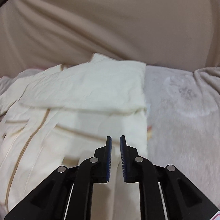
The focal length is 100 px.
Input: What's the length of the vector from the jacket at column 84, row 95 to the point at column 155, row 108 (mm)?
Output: 169 mm.
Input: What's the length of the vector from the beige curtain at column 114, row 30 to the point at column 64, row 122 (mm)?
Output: 309 mm.
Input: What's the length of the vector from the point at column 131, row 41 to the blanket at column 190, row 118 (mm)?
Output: 301 mm.
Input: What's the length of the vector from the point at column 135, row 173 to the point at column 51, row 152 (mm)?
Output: 145 mm.
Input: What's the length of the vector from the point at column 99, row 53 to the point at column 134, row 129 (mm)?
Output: 315 mm.
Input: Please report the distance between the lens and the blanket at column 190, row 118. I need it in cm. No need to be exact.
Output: 20 cm.
